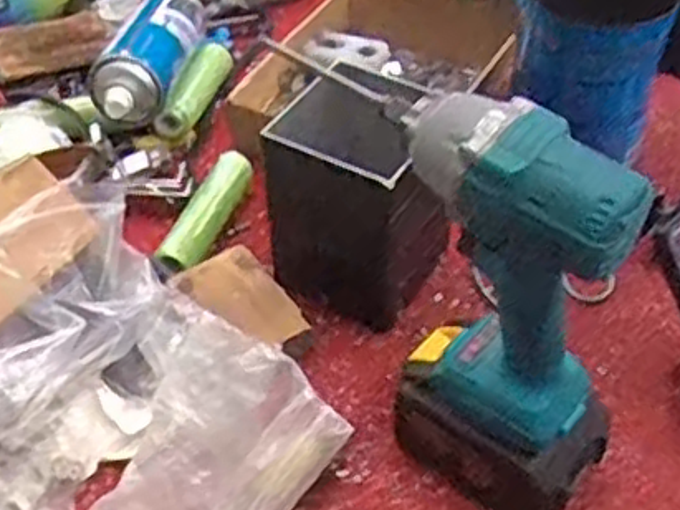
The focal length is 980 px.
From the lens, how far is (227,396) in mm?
548

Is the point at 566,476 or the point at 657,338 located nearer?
the point at 566,476

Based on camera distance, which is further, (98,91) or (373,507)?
(98,91)

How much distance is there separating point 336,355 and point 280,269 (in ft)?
0.24

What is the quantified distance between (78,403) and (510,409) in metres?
0.27

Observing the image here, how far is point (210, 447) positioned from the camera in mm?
549

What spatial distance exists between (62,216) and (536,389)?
1.007 ft

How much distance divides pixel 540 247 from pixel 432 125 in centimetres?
7.8

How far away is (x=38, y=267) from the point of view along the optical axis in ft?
1.95

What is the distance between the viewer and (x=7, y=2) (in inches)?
31.60

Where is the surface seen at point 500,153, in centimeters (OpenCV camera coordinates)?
(7.4, -4.7, 44.7)

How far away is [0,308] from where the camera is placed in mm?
568

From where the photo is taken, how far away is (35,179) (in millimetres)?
611

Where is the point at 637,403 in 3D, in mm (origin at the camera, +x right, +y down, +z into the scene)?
(185, 92, 611)

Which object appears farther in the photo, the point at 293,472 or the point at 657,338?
the point at 657,338

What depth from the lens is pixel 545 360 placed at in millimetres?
523

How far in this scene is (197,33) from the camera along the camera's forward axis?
2.582 ft

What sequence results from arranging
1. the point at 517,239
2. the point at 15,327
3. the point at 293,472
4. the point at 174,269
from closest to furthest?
the point at 517,239 < the point at 293,472 < the point at 15,327 < the point at 174,269

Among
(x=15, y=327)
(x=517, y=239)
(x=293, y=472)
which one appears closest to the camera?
(x=517, y=239)

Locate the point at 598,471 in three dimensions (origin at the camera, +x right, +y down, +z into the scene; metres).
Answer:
(0.155, 0.130, 0.591)

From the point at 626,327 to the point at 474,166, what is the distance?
263 millimetres

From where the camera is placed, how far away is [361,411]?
625mm

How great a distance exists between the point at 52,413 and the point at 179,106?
26.5 cm
